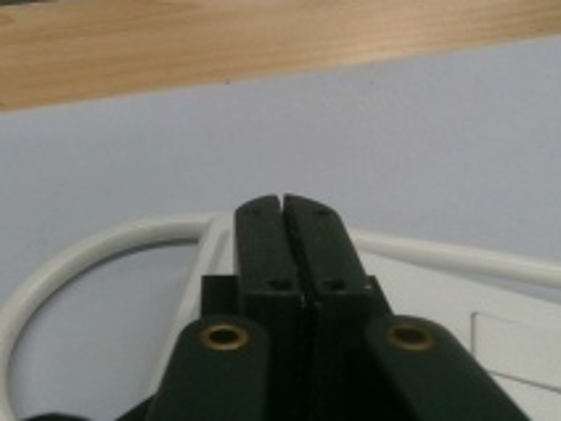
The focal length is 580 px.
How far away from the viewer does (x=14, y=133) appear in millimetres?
177

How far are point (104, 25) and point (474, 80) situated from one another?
16.1cm

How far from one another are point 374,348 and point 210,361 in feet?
0.066

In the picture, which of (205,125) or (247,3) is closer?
(205,125)

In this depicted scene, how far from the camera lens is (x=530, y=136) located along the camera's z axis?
0.212 meters

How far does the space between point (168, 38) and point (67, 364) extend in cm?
16.9

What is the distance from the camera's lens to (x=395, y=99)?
21.6 centimetres

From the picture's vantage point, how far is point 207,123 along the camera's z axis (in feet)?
0.635

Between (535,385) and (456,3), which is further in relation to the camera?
(456,3)

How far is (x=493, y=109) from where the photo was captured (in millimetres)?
220

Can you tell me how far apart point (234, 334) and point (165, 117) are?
132mm

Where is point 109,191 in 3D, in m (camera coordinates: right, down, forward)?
(-0.051, -0.006, 0.168)

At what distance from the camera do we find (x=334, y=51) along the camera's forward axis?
26.7 centimetres

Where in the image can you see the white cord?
(62, 279)

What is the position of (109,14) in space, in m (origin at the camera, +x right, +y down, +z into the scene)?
(-0.080, -0.091, 0.261)

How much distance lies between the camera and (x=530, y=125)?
0.217 meters

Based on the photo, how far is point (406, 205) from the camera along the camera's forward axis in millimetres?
183

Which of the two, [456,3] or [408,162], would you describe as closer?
[408,162]
